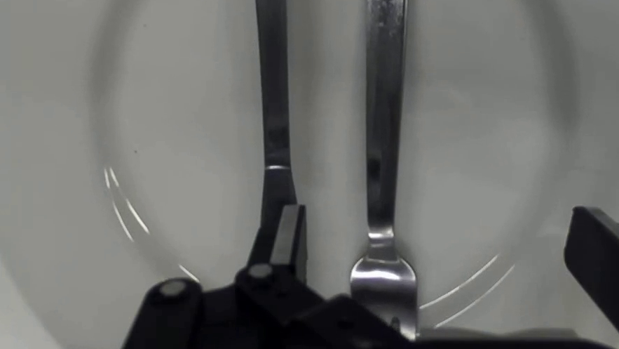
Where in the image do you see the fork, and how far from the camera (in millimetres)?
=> (386, 66), 168 mm
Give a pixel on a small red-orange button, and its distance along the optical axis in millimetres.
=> No small red-orange button in view, so I can't say.
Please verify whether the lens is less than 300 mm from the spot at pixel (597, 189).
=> Yes.
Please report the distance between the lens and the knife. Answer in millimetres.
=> 172 mm.
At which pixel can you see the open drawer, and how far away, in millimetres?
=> I can't tell, because I don't see any open drawer.
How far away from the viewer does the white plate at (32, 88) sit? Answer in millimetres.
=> 184 mm.
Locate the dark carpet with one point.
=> No dark carpet in view, so I can't say.
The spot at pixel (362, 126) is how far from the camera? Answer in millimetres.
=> 178 mm.
